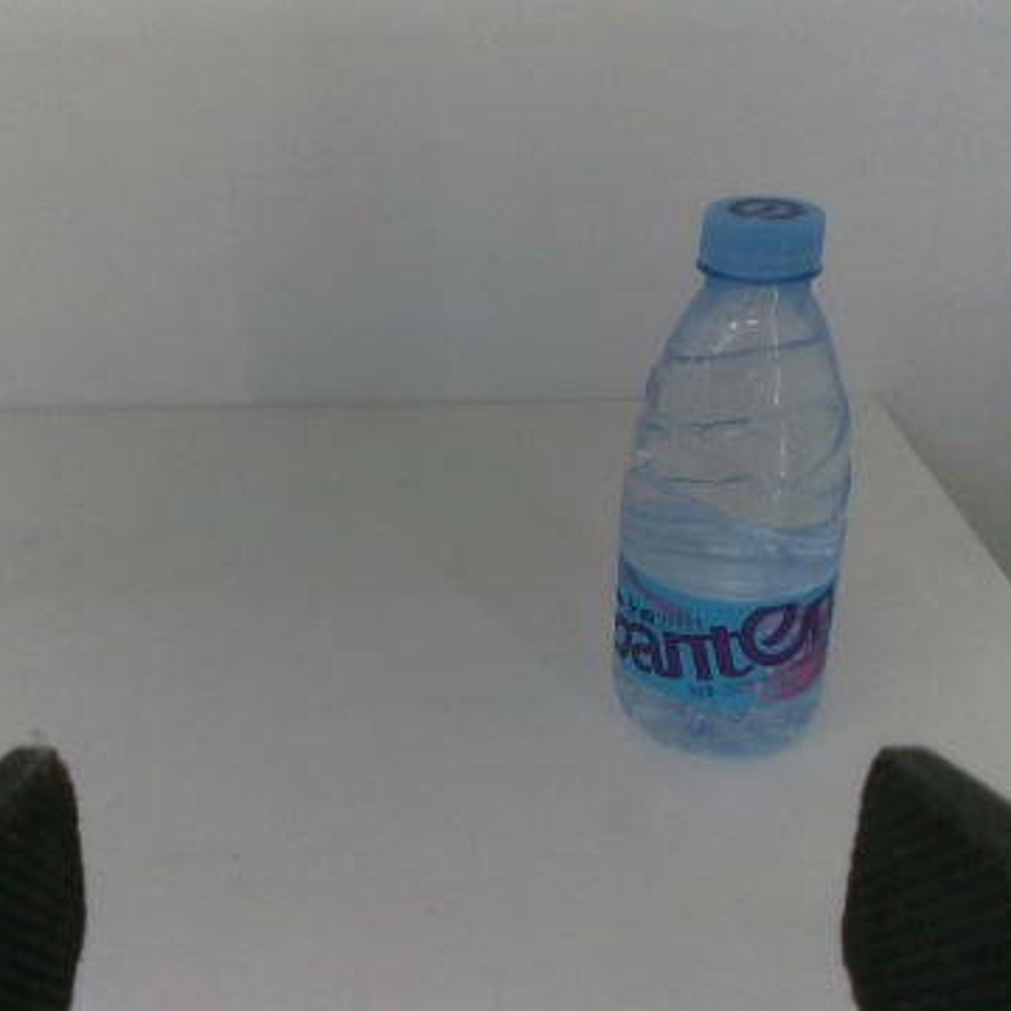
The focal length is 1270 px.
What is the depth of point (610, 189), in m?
0.587
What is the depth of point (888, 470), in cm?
57.4
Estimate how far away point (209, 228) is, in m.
0.599
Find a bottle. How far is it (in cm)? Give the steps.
Location: (731, 523)
Endpoints: (710, 753), (763, 197)
Size in pixels = sqrt((763 - 710)**2 + (753 - 197)**2) = 559 px
True size ~ 16.7 cm
Distance = focal length * true size / size in pixels = 1270 * 16.7 / 559 = 37.9 cm
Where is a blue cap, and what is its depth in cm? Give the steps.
Location: (765, 228)
Endpoints: (700, 238), (821, 238)
Size in pixels = 821 - 700 = 121 px
True size ~ 3.1 cm
Distance = focal length * true size / size in pixels = 1270 * 3.1 / 121 = 32.5 cm
